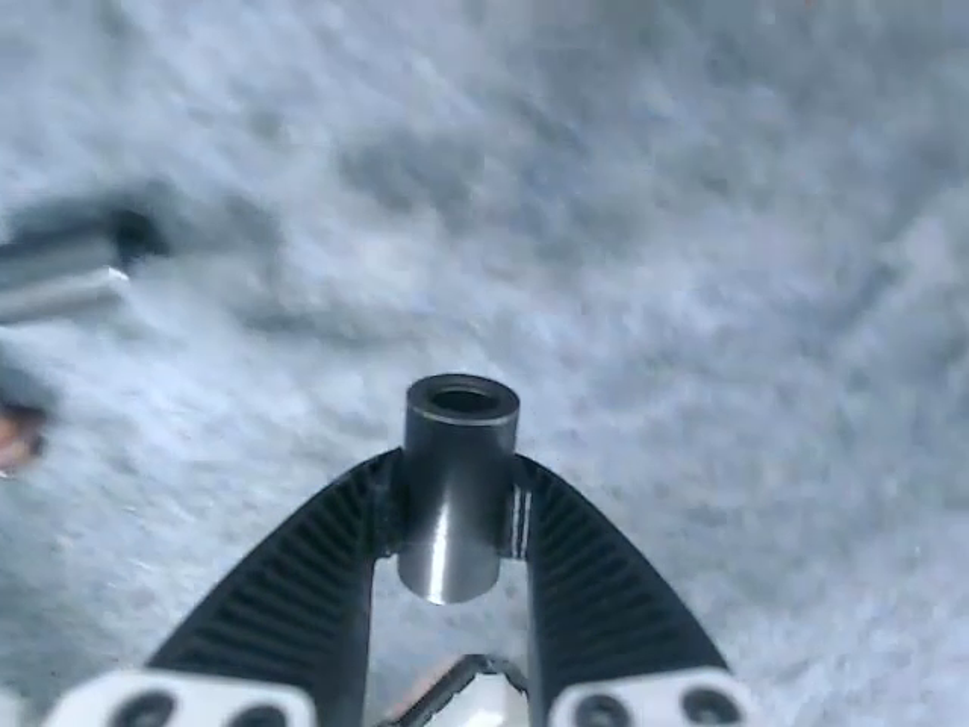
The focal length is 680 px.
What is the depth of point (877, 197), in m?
0.145
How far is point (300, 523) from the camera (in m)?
0.103
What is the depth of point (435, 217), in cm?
14.7
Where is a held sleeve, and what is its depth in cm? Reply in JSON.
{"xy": [459, 456], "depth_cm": 10.7}
